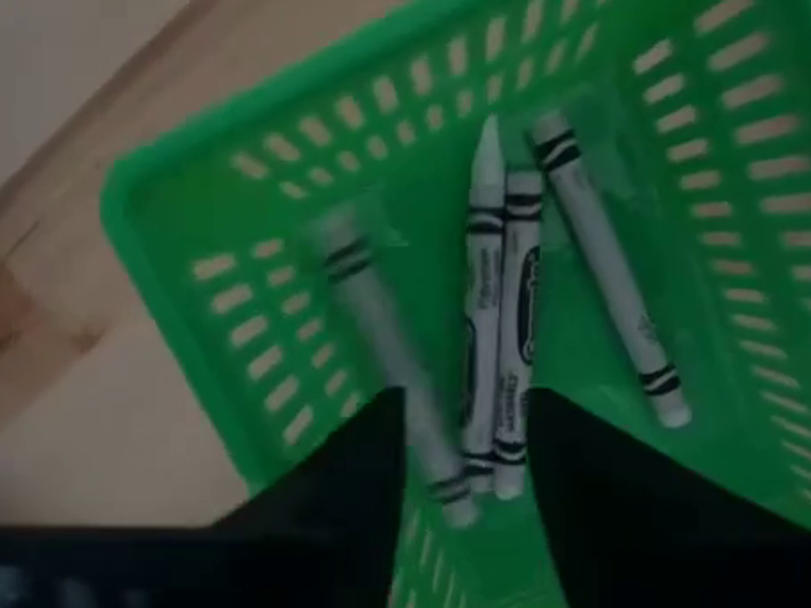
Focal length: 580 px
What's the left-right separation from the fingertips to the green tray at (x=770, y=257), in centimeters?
right 6.1
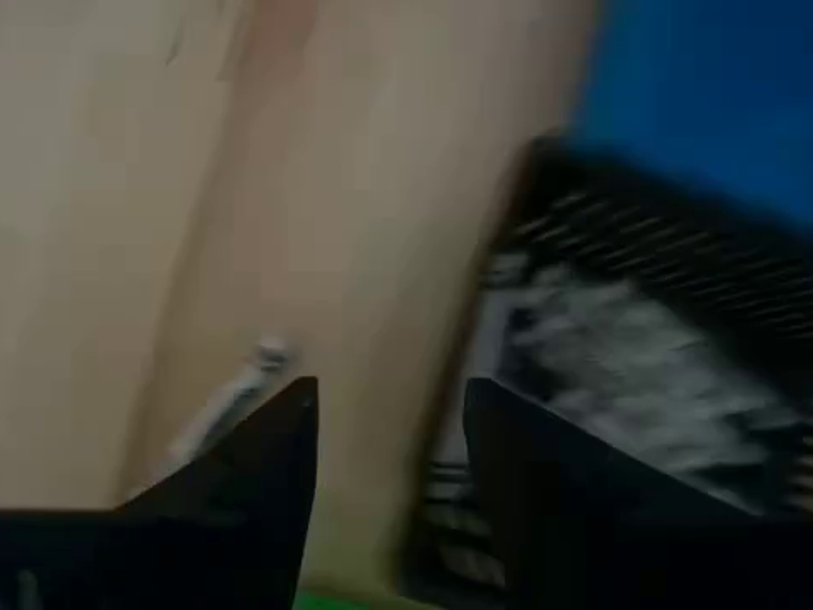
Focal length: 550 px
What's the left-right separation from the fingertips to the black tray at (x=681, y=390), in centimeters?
right 10.2
